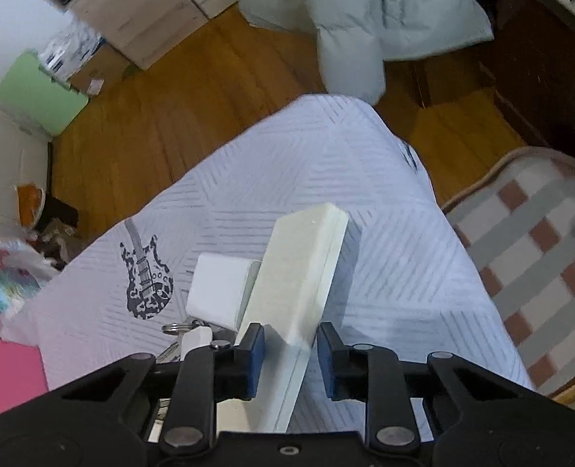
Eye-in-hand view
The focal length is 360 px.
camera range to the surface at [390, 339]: 18 cm
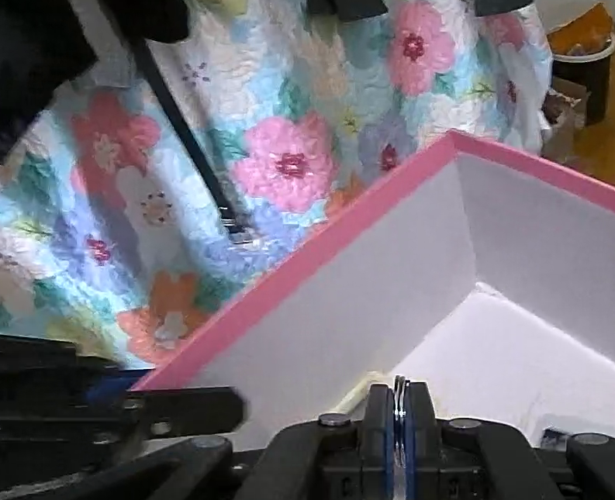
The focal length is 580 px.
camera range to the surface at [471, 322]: 31 cm
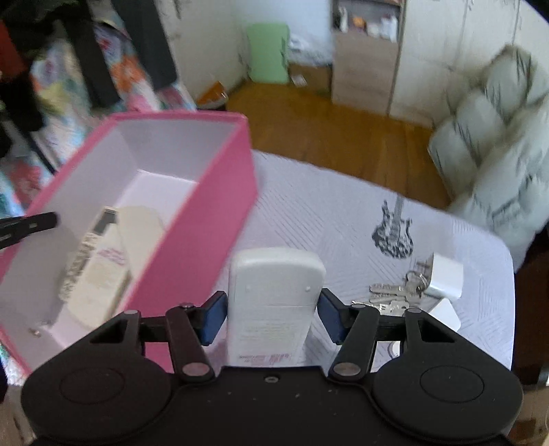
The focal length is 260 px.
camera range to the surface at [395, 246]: 26 cm
